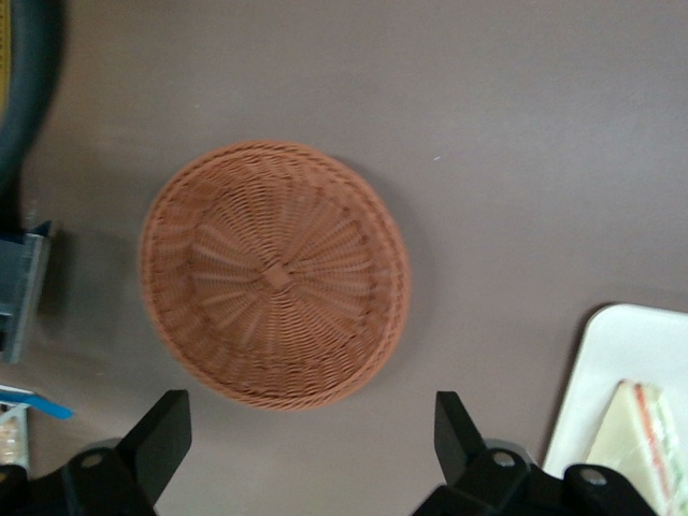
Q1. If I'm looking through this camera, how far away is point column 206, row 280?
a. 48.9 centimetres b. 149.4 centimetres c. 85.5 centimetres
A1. a

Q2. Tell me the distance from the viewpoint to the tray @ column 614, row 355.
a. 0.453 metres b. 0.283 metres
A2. a

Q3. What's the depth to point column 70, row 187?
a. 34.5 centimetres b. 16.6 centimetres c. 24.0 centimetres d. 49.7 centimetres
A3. d

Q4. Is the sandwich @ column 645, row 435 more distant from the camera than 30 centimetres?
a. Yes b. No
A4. a

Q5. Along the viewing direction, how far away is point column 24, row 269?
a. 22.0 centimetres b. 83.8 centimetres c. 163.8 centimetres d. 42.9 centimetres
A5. d

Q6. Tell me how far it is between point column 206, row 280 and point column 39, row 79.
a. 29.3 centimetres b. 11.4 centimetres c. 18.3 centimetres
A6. a

